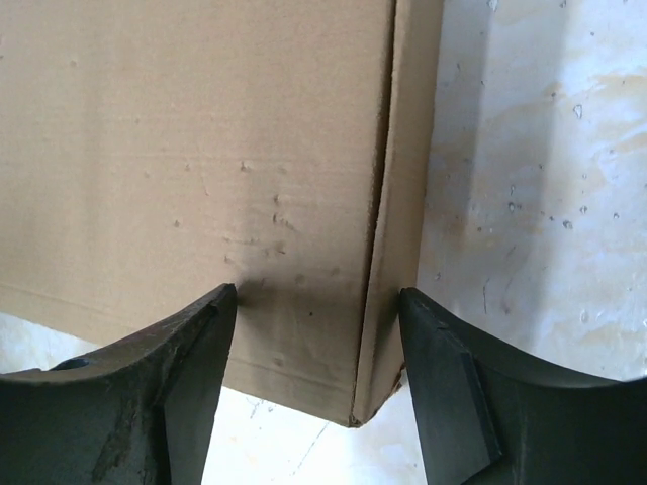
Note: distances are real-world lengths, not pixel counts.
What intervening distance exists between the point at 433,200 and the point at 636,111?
3.03 inches

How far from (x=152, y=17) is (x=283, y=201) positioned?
0.105 metres

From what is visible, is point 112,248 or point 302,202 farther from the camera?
point 112,248

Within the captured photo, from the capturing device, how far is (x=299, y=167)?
139 mm

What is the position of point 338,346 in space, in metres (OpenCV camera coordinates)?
(0.005, 0.034, 0.136)

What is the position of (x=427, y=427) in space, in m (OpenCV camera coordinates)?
(0.030, 0.052, 0.112)

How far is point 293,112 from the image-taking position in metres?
0.139

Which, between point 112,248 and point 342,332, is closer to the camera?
point 342,332

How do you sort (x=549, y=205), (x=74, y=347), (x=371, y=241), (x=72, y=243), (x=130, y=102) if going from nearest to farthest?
(x=371, y=241) < (x=549, y=205) < (x=130, y=102) < (x=72, y=243) < (x=74, y=347)

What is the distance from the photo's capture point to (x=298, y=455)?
0.724 feet

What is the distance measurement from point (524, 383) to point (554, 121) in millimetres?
126

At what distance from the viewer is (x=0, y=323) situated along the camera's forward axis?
423 mm

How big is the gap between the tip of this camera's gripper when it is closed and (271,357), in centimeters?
2.7

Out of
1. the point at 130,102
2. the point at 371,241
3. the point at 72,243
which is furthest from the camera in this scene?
the point at 72,243

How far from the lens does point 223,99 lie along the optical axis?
6.03 inches

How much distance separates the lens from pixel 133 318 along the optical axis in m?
0.184

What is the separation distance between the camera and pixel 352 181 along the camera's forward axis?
13.0 centimetres

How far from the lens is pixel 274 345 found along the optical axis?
148 mm

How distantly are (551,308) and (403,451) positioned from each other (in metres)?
0.096

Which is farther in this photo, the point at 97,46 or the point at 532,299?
the point at 97,46

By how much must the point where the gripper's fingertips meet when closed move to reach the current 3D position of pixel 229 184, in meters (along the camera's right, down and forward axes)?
(-0.033, -0.044, 0.005)

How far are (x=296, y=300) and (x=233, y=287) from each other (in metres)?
0.024

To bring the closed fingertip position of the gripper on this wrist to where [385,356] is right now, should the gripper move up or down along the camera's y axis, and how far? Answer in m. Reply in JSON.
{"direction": "down", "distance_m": 0.021}

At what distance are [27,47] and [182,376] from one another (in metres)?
0.224

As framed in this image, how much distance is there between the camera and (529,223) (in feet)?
0.513

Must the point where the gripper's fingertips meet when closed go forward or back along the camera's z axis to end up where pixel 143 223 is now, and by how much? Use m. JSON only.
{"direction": "forward", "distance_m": 0.029}

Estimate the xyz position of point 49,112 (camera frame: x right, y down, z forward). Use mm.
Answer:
(-145, -71, 207)
